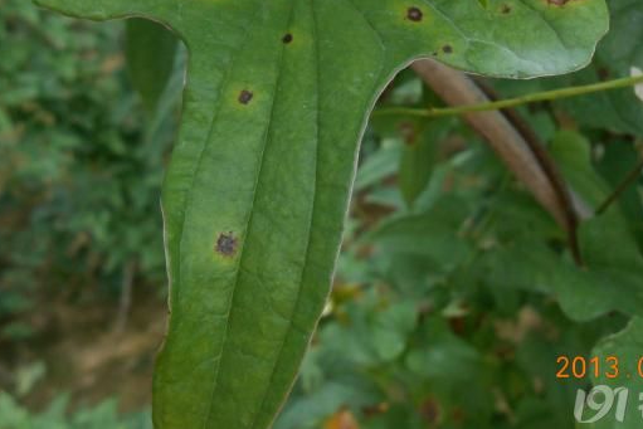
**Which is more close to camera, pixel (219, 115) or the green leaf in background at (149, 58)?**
Pixel (219, 115)

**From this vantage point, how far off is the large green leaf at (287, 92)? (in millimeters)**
183 mm

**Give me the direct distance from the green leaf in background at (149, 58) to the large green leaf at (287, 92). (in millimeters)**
93 mm

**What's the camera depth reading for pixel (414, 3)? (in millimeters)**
190 mm

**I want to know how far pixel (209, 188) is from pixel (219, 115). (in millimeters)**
11 mm

